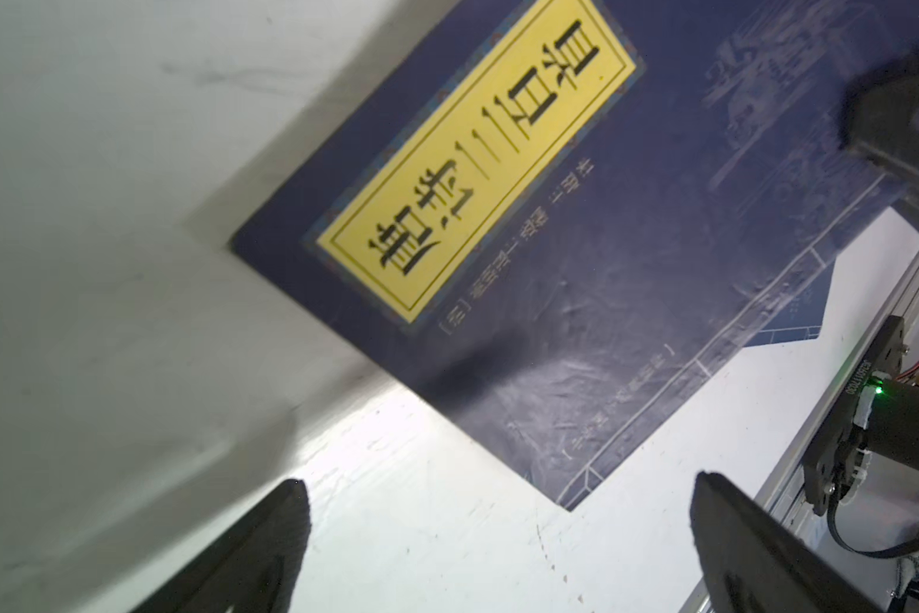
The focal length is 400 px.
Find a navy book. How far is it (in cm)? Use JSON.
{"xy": [591, 186], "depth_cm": 11.0}
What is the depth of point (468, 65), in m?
0.093
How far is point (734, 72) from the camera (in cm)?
11.4
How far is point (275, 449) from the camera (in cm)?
10.4
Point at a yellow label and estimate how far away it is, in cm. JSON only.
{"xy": [426, 209], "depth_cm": 9.9}
